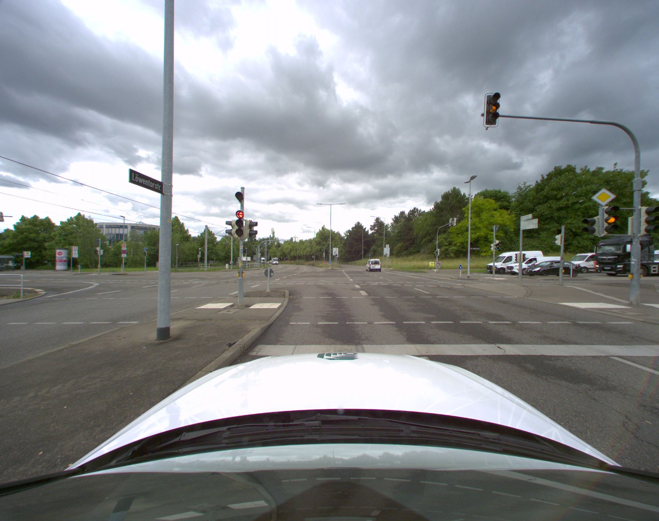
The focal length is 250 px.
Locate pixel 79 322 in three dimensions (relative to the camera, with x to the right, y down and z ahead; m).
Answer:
(-6.47, 1.59, 6.27)

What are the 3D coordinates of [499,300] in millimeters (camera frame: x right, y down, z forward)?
(6100, 1519, 9086)

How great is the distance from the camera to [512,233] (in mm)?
44968

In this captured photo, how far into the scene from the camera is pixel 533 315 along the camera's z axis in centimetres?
668

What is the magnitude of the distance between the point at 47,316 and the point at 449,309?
11.8 metres

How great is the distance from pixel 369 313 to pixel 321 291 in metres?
5.22

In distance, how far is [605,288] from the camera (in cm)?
1182

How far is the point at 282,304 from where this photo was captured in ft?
27.8

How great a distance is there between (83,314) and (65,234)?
221ft

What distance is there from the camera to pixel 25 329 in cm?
562

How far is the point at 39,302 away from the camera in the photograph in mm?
9615

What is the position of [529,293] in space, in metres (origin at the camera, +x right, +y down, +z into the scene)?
(8.62, 1.49, 10.87)

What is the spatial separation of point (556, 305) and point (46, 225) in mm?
86060

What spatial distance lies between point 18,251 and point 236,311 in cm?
7728

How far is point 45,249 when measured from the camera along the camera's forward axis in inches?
2119

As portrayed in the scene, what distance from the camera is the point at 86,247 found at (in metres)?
45.4

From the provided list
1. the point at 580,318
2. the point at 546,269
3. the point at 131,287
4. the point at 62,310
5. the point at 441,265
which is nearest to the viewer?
the point at 580,318

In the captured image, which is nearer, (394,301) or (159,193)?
(159,193)

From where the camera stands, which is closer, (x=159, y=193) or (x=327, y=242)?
(x=159, y=193)

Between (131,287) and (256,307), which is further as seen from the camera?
(131,287)

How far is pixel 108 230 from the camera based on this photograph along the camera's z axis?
6913 cm

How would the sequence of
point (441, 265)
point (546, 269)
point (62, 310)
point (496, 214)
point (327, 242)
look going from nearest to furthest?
point (62, 310) → point (546, 269) → point (441, 265) → point (496, 214) → point (327, 242)

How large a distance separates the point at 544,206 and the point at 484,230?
37.9ft
